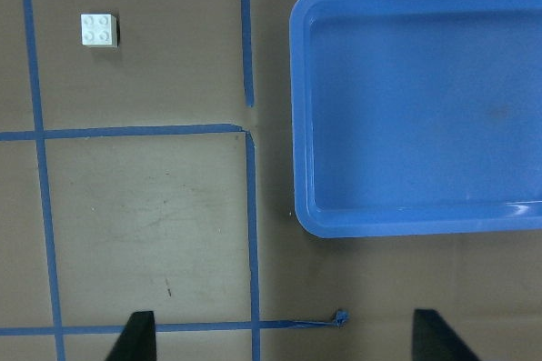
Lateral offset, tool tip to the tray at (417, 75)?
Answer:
169 millimeters to the right
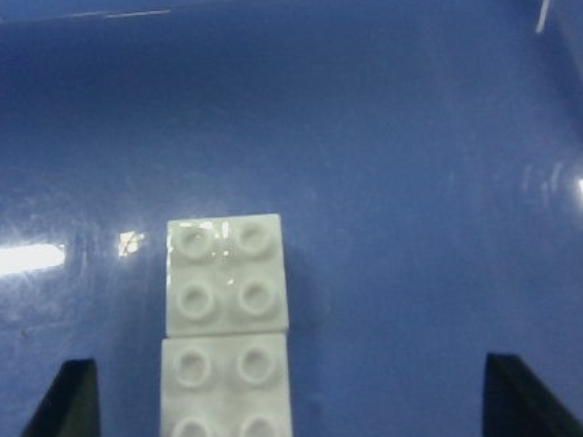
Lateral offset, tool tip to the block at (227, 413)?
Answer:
15 millimeters to the left
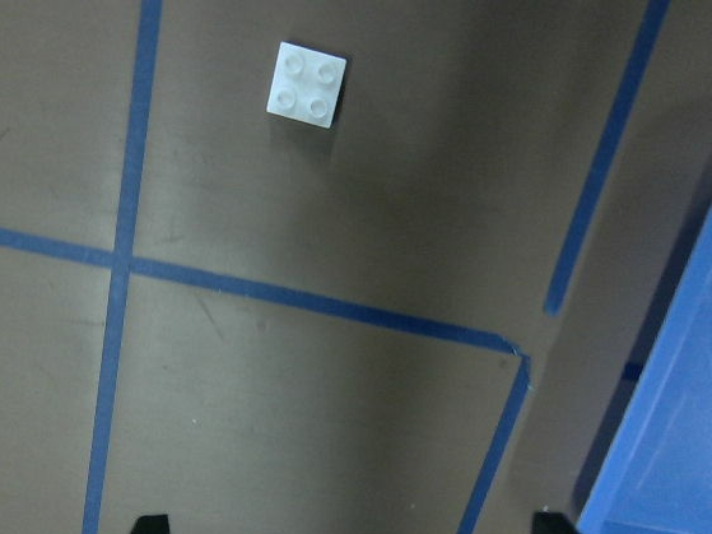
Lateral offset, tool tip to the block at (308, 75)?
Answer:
13 millimeters to the left
